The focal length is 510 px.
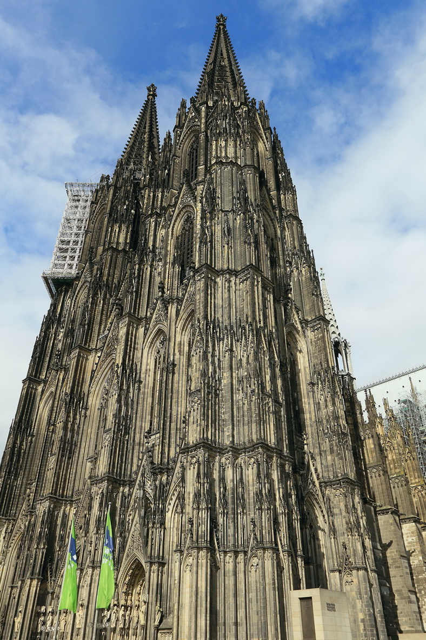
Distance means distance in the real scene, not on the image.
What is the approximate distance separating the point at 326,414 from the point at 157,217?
18.8 meters

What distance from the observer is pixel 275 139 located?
42875 mm

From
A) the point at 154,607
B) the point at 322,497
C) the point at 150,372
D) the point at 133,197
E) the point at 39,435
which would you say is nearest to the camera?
the point at 154,607

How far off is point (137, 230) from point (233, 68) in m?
16.9

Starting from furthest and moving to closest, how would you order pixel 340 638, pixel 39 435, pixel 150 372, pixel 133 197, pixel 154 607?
pixel 133 197 > pixel 39 435 > pixel 150 372 > pixel 154 607 > pixel 340 638

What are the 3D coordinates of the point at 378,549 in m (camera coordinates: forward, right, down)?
(27.75, 9.05, 12.57)

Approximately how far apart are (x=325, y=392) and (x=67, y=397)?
53.0ft

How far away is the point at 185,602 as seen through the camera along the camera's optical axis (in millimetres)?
18375

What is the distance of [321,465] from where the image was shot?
1024 inches

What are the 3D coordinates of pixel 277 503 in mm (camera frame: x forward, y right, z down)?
(20219, 2579, 7326)

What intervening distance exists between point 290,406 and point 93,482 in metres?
10.9

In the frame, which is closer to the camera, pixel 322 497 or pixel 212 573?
pixel 212 573

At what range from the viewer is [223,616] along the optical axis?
18.1 meters

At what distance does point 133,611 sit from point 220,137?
92.1ft

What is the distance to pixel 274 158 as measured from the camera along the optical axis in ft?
134

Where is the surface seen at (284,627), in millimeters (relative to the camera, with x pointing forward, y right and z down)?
(17797, 2498, 10818)

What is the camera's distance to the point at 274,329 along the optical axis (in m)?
25.7

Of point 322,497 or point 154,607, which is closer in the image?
point 154,607

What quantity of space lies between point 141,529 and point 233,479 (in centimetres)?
531

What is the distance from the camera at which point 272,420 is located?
22.0 metres

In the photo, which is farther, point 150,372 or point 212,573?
point 150,372

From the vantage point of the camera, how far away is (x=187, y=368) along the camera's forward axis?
2670 cm

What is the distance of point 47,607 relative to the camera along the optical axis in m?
26.7
